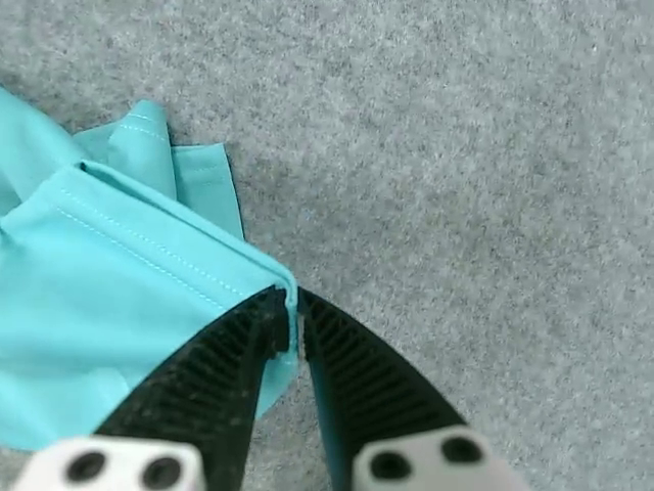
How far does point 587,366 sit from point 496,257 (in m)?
0.099

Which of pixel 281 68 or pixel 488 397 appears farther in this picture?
pixel 488 397

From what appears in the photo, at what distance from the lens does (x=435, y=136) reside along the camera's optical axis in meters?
0.251

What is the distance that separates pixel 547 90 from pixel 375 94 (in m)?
0.102

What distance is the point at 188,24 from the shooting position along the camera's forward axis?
0.707 feet

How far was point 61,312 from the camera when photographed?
18.1 centimetres

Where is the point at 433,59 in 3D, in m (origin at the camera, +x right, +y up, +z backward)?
(0.059, 0.094, -0.245)

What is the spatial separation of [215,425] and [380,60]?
8.00 inches

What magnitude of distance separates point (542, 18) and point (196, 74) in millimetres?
189

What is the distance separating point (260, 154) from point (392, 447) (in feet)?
0.580

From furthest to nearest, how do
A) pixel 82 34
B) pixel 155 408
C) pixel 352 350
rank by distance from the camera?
pixel 82 34 > pixel 352 350 > pixel 155 408

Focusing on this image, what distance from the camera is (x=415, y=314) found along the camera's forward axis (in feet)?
0.856

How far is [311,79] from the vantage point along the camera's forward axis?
232 millimetres

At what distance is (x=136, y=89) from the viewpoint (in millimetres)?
214

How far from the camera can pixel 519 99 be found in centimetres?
25.9

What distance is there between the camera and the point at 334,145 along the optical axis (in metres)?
0.238

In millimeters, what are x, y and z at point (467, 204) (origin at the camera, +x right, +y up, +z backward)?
(82, 20, -260)

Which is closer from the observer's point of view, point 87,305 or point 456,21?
point 87,305

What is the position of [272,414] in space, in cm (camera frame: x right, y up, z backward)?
(-2.6, -9.5, -25.1)

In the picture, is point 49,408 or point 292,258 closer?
point 49,408

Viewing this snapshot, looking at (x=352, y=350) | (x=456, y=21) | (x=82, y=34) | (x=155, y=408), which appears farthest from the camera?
(x=456, y=21)

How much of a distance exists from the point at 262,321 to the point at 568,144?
231 millimetres

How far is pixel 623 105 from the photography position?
0.273 meters
